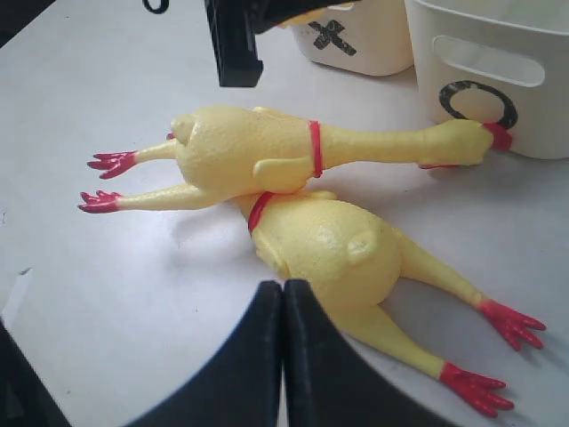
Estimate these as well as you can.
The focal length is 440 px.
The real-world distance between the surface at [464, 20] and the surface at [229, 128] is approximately 0.18 meters.
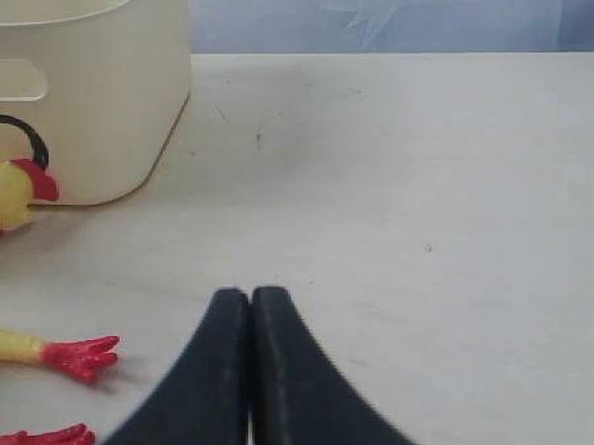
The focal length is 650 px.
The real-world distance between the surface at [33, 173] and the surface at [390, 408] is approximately 0.27 meters.
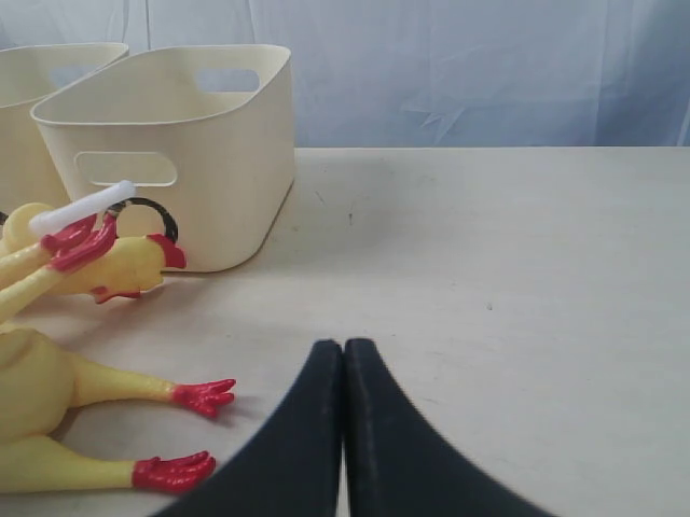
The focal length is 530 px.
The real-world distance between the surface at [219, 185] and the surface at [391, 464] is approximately 0.37 meters.
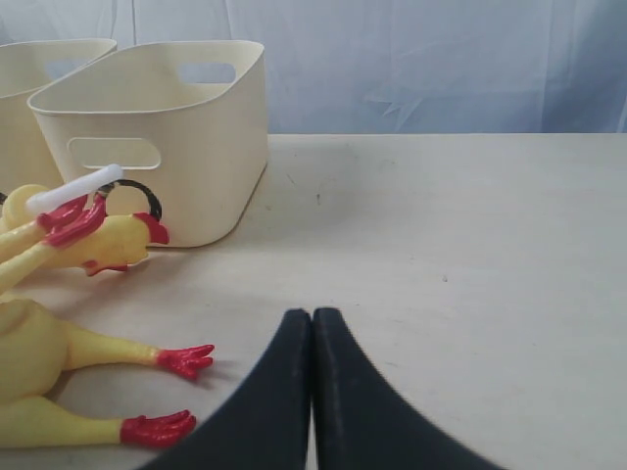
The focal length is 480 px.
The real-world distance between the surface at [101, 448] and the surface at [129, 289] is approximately 0.15 meters.
